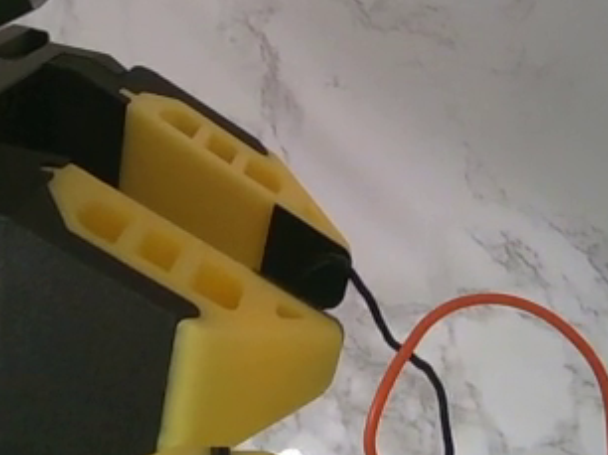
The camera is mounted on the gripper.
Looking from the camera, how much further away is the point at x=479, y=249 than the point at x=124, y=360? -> 0.233m
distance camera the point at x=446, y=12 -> 0.402m
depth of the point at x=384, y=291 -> 0.374m
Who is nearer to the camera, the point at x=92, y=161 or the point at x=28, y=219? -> the point at x=28, y=219
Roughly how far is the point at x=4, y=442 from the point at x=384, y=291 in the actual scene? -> 0.255m
